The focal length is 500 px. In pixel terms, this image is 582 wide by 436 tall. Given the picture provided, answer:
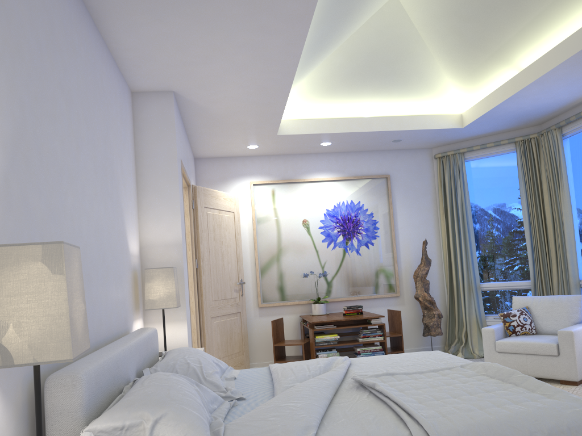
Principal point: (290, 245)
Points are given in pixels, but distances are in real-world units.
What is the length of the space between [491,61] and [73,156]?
3.82 meters

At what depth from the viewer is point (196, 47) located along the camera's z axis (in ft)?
10.1

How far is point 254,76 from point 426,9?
5.84 feet

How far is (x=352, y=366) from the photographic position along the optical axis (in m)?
2.85

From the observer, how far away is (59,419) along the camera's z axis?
5.04 ft

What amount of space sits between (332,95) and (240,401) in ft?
11.9

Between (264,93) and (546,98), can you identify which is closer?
(264,93)

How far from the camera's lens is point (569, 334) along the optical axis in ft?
13.5

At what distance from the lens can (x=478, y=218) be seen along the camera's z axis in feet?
19.4

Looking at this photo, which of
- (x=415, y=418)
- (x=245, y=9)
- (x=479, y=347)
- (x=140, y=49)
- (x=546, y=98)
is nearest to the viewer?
(x=415, y=418)

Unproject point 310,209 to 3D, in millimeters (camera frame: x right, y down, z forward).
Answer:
(231, -423, 5937)

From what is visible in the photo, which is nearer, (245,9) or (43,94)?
(43,94)

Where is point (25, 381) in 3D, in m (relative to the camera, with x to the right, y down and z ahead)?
(-0.81, 0.42, 1.54)

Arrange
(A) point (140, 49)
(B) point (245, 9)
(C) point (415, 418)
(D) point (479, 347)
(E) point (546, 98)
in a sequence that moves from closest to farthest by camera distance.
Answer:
(C) point (415, 418) < (B) point (245, 9) < (A) point (140, 49) < (E) point (546, 98) < (D) point (479, 347)

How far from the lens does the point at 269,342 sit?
5.78 meters

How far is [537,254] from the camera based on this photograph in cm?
542

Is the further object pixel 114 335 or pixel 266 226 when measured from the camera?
pixel 266 226

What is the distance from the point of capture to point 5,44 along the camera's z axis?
1.55 meters

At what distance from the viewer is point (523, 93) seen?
437 cm

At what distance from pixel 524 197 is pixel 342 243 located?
6.77 feet

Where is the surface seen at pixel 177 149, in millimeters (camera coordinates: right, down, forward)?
(-848, -715, 3747)

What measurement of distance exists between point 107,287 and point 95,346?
38 cm

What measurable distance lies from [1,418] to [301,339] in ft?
14.0
